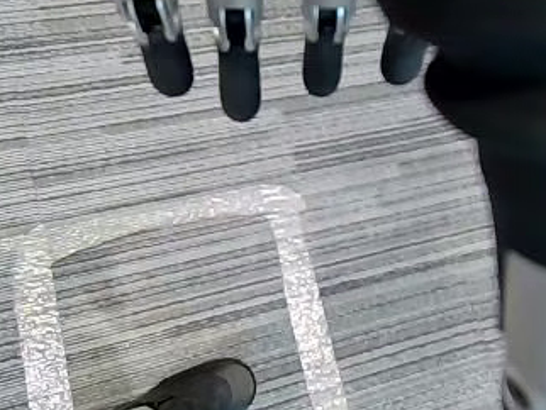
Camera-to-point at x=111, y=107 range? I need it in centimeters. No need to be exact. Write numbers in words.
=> Fifty-eight centimetres
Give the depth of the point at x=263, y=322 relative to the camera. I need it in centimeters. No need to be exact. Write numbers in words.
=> Fifty-seven centimetres
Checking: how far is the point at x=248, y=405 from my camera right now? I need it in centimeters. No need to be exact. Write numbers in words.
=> Fifty-four centimetres
